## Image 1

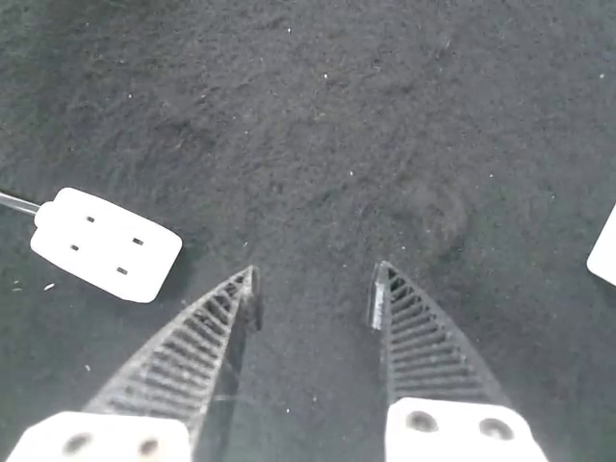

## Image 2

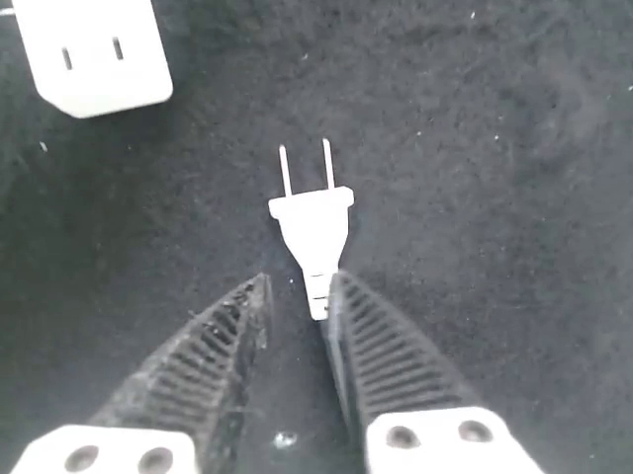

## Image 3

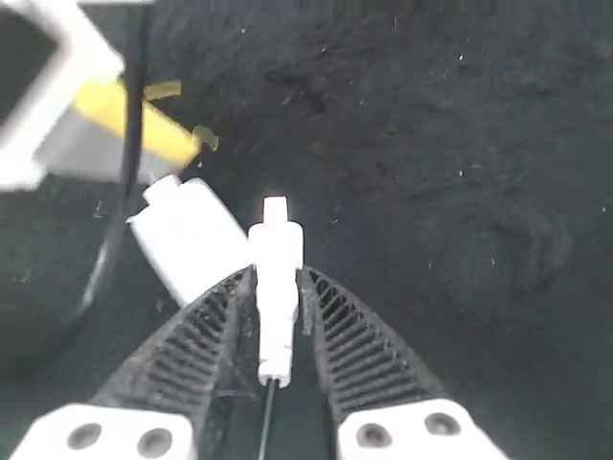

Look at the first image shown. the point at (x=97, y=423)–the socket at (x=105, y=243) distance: 0.102m
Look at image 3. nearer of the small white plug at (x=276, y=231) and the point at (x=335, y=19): the small white plug at (x=276, y=231)
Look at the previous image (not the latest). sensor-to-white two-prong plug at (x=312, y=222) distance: 0.132m
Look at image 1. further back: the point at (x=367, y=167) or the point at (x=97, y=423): the point at (x=367, y=167)
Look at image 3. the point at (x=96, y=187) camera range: 0.172m
